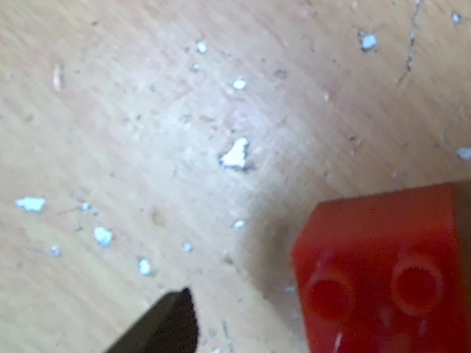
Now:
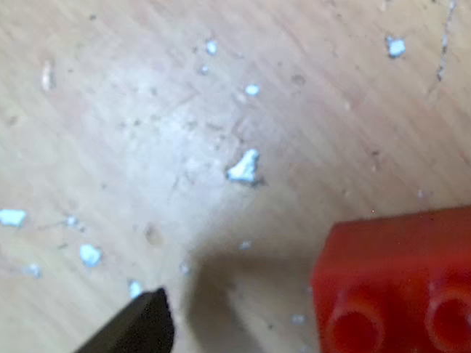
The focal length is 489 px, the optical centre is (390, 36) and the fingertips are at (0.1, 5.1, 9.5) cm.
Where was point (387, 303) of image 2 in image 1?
[357, 271]
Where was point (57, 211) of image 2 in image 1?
[73, 197]
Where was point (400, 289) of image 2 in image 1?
[370, 259]
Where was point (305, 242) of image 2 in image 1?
[293, 220]
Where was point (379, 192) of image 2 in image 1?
[358, 173]
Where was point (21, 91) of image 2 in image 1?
[35, 91]
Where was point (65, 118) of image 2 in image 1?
[75, 115]
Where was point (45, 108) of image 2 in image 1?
[57, 106]
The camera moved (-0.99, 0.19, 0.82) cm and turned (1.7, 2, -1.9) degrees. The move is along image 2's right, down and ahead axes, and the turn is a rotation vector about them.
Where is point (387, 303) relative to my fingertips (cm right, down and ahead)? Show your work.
Same point in image 1: (357, 271)
Lens distortion: small
With the camera's turn undone = (357, 271) rotated by (-1.7, -2, 1.9) degrees = (331, 288)
Shift in x = 331 - 387 = -56 px
Pixels from centre = 331 - 390 = -59 px
Depth = (focal length * move right - pixels from centre * move ahead) / shift = (489 * (-0.99) - (-59) * 0.82) / (-56) = (-484.11 - (-48.38)) / (-56) = -435.73 / (-56) = 7.8 cm
Right of the camera ~ 0.0 cm
Down from the camera ~ 4.0 cm
Offset = (right, down, depth) - fingertips = (0.0, 4.0, 7.8) - (0.1, 5.1, 9.5) = (-0.1, -1.1, -1.7) cm
Between the fingers? maybe
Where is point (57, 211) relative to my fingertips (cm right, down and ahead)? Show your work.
Same point in image 1: (73, 197)
Lens distortion: small
With the camera's turn undone = (73, 197) rotated by (-1.7, -2, 1.9) degrees = (39, 206)
Shift in x = 39 - 57 = -18 px
Pixels from centre = 39 - 390 = -351 px
Depth = (focal length * move right - pixels from centre * move ahead) / shift = (489 * (-0.99) - (-351) * 0.82) / (-18) = (-484.11 - (-287.82)) / (-18) = -196.29 / (-18) = 10.9 cm
Right of the camera ~ -7.4 cm
Down from the camera ~ 3.6 cm
Offset = (right, down, depth) - fingertips = (-7.4, 3.6, 10.9) - (0.1, 5.1, 9.5) = (-7.5, -1.5, 1.4) cm
Between the fingers? no
